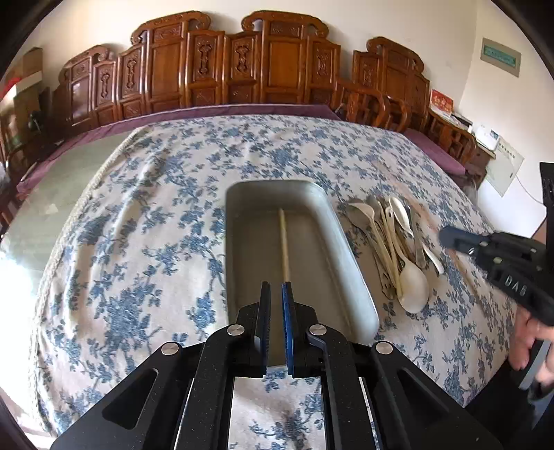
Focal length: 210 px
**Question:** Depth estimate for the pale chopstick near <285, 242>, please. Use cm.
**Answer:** 27 cm.

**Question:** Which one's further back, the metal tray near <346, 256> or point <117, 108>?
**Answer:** Point <117, 108>.

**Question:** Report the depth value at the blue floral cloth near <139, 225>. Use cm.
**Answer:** 27 cm.

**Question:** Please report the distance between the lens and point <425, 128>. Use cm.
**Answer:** 120 cm.

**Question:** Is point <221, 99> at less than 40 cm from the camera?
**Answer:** No.

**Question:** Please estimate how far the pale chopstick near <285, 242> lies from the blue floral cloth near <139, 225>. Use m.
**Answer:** 0.21 m.

